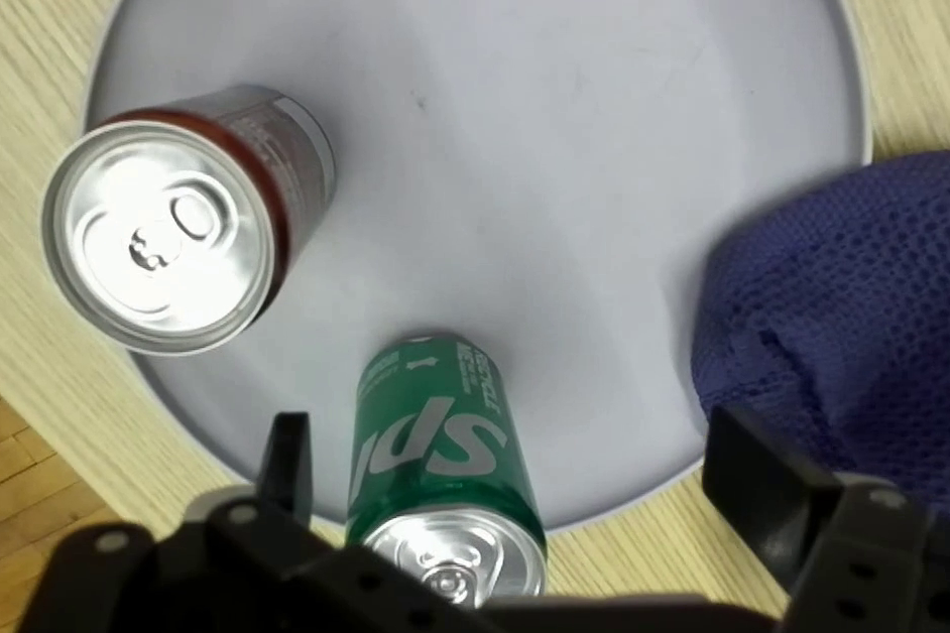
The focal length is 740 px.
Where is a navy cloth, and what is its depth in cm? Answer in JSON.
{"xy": [854, 319], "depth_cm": 24.6}
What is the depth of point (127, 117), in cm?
15.7
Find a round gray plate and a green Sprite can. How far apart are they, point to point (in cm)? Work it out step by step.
Round gray plate: at (568, 134), depth: about 25.2 cm
Green Sprite can: at (442, 512), depth: about 18.9 cm
Difference across the image: about 12.6 cm
Depth difference = 25.2 - 18.9 = 6.3 cm
Straight-line distance = sqrt(difference across the image^2 + depth difference^2) = sqrt(12.6^2 + 6.3^2) = 14.1 cm
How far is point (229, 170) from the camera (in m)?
0.16
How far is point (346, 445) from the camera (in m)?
0.30
